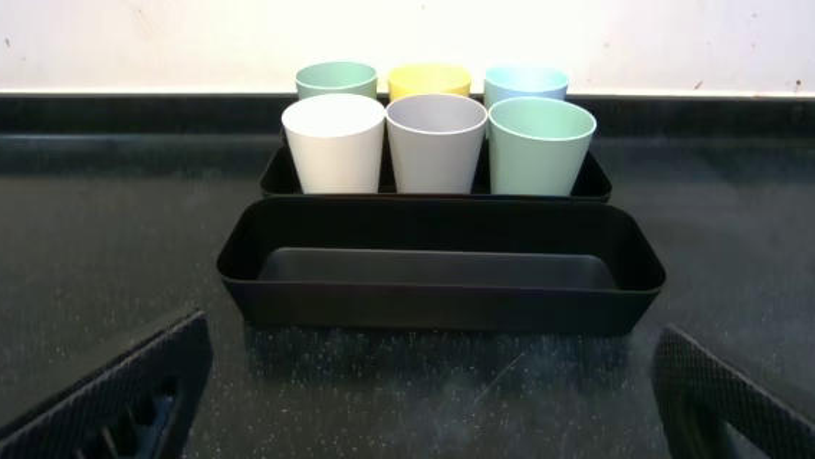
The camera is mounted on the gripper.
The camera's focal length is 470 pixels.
How long is the empty black tray at (x=431, y=307), as best you can tell in cm? Digits only. 27.1
Looking at this photo, what's the depth of the empty black tray at (x=431, y=307) in cm? Digits only. 27.6
